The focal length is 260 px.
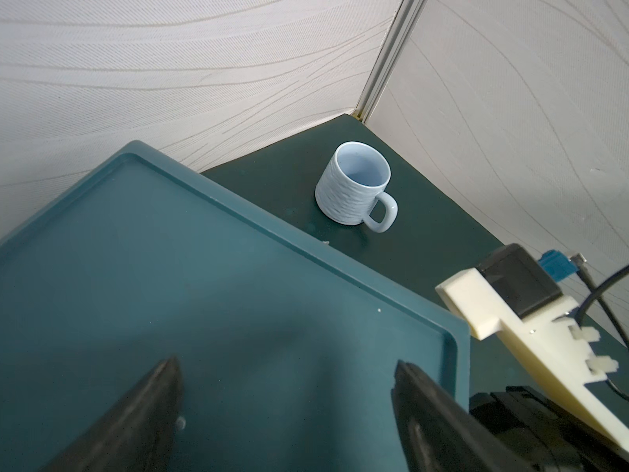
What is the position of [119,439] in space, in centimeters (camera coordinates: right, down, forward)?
(-4.8, 4.7, 6.1)

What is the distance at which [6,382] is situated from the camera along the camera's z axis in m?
0.077

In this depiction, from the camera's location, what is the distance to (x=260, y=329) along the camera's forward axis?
0.110 metres

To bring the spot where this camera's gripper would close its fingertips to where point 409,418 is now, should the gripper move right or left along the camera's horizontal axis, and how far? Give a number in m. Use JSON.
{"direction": "right", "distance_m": 0.041}

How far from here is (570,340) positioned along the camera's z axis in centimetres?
13.5

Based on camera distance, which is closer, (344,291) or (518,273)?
(344,291)

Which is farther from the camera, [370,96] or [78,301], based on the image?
[370,96]

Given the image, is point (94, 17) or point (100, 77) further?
point (100, 77)

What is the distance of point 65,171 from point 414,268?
48.2cm

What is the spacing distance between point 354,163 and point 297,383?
13.99 inches

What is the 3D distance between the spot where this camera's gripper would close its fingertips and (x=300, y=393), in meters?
0.012

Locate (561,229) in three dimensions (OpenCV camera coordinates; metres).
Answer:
(0.422, -0.011, 0.501)

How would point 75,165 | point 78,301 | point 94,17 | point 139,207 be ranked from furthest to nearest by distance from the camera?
point 75,165 > point 94,17 > point 139,207 > point 78,301

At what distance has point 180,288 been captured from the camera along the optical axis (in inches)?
4.27

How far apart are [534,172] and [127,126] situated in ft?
2.045

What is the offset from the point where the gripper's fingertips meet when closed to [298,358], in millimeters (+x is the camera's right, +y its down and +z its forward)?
(3, -1, 13)

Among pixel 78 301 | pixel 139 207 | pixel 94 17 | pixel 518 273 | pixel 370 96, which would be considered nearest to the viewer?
pixel 78 301

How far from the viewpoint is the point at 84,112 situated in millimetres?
248

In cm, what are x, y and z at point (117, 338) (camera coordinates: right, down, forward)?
(-7.4, 3.6, 9.3)

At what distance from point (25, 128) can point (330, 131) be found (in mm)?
464

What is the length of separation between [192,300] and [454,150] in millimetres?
576

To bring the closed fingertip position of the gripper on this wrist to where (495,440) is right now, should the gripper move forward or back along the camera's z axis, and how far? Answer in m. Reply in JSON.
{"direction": "back", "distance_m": 0.029}

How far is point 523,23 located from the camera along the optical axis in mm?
413

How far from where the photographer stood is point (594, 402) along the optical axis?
0.136 metres

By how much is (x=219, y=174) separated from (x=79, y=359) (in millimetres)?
364

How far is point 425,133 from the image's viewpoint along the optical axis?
0.565 meters

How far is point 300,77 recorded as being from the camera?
43.2cm
